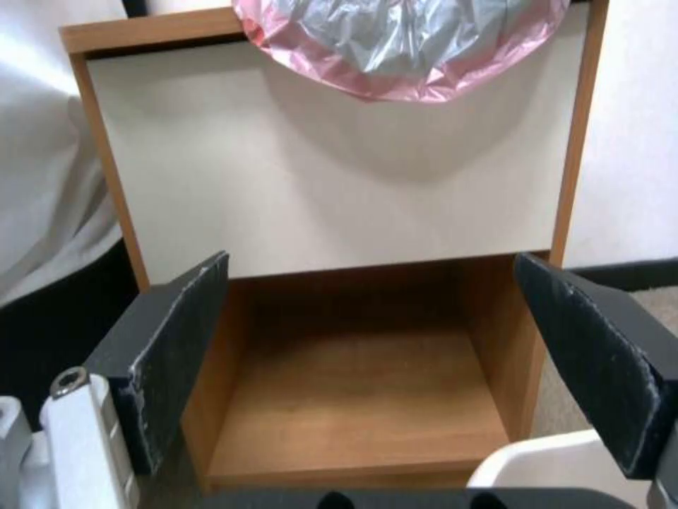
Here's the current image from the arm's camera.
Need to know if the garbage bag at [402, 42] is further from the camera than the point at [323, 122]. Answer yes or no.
No.
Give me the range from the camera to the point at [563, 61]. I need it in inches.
I'd estimate 9 inches.
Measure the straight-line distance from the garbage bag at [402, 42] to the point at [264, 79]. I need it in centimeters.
Somewhere around 10 centimeters.
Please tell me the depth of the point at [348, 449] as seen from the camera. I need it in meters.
Its depth is about 0.42 meters.
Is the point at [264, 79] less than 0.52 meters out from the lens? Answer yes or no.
Yes.
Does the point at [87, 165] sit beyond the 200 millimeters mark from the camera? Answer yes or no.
Yes.
